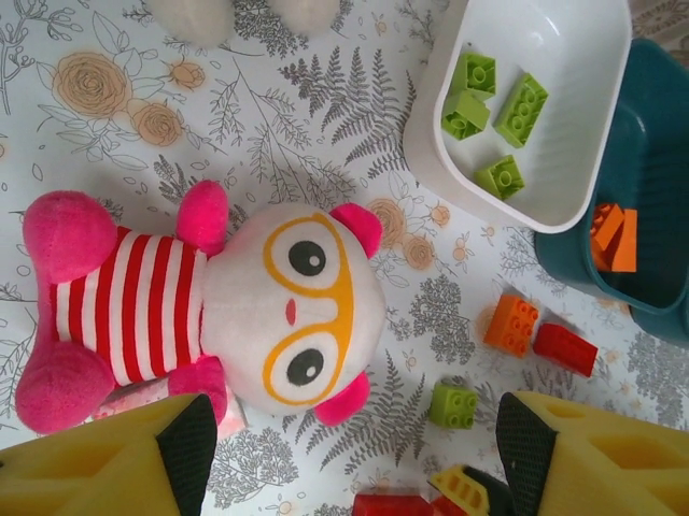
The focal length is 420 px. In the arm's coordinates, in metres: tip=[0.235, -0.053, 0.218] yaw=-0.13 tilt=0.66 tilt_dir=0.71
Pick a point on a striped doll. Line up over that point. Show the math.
Striped doll: pixel (215, 312)
Spot straight below the gripper: (233, 334)
Error right in the picture ≈ -0.008 m
Error up in the picture ≈ 0.011 m
Picture right, in the arm's axes = (cos(yaw), sin(yaw)) = (cos(-0.13), sin(-0.13)) = (0.992, -0.130)
Picture up, in the arm's axes = (-sin(yaw), cos(yaw)) = (0.130, 0.992)
Move = error right · picture right + error up · picture up = -0.008 · (0.992, -0.130) + 0.011 · (0.130, 0.992) = (-0.007, 0.012) m
Goal = tip + move = (0.235, -0.053) + (-0.007, 0.012) = (0.228, -0.041) m
Distance to move = √((-0.007)² + 0.012²) = 0.014 m
Already lined up (within 0.02 m)? 0.014 < 0.02, so yes
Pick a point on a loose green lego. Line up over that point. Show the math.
Loose green lego: pixel (453, 405)
Spot straight below the gripper: (233, 334)
Error right in the picture ≈ 0.185 m
Error up in the picture ≈ -0.081 m
Picture right, in the arm's axes = (cos(yaw), sin(yaw)) = (cos(-0.13), sin(-0.13)) = (0.992, -0.130)
Picture up, in the arm's axes = (-sin(yaw), cos(yaw)) = (0.130, 0.992)
Move = error right · picture right + error up · picture up = 0.185 · (0.992, -0.130) + (-0.081) · (0.130, 0.992) = (0.173, -0.104) m
Goal = tip + move = (0.235, -0.053) + (0.173, -0.104) = (0.408, -0.157) m
Distance to move = √(0.173² + (-0.104)²) = 0.202 m
Already lined up (within 0.02 m)? 0.202 ≥ 0.02, so no
